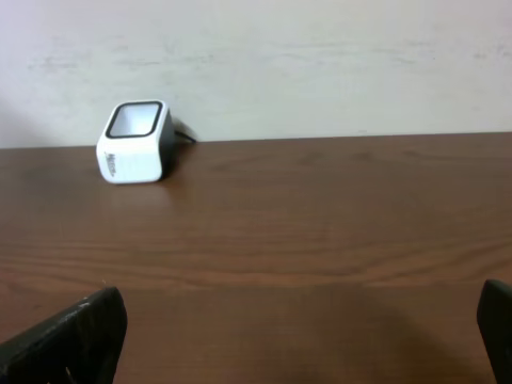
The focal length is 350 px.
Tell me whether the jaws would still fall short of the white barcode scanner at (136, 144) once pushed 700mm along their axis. No
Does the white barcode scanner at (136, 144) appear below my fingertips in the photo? No.
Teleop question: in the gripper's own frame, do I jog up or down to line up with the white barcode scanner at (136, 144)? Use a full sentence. In the gripper frame, pointing straight at the white barcode scanner at (136, 144) requires the gripper to move down.
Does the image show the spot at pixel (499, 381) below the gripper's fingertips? Yes.
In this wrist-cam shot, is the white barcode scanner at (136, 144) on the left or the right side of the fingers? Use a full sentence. To bring the tool in line with the white barcode scanner at (136, 144), nudge it left.
